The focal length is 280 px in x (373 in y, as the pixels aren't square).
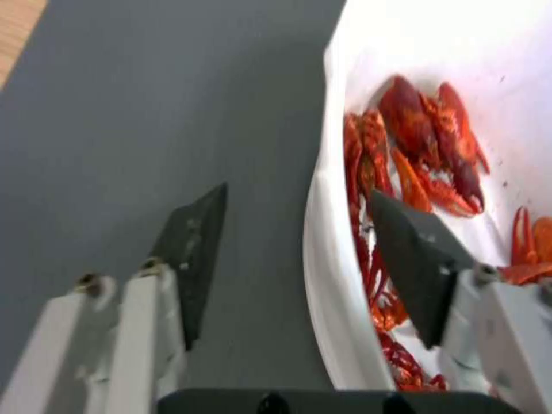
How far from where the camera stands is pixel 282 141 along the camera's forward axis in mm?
195

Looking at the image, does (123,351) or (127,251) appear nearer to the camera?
(123,351)

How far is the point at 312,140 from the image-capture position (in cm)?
20.2

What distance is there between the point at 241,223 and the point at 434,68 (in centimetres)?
14.7

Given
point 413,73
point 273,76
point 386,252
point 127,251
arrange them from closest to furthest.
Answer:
1. point 386,252
2. point 127,251
3. point 413,73
4. point 273,76

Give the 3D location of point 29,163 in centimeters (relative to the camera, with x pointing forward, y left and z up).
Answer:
(14.5, 13.0, 1.8)

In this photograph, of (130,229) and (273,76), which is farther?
(273,76)

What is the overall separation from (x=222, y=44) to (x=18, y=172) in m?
0.138

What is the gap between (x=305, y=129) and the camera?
0.204 meters

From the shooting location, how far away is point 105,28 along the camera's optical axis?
18.3cm

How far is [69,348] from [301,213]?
0.449 ft

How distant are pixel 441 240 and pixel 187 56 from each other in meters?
0.179

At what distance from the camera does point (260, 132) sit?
19.3cm

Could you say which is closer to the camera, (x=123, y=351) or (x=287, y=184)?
(x=123, y=351)

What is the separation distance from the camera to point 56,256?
0.136 meters

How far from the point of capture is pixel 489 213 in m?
0.201

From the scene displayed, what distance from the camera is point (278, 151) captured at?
0.192m

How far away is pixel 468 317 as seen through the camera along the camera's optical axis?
78 mm

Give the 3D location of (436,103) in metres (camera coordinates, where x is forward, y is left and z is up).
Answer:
(0.191, -0.111, 0.054)

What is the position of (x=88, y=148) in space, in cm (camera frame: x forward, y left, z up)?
(15.6, 10.6, 2.5)

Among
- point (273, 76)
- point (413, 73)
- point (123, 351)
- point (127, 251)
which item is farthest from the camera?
point (273, 76)

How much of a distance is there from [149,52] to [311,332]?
172 millimetres
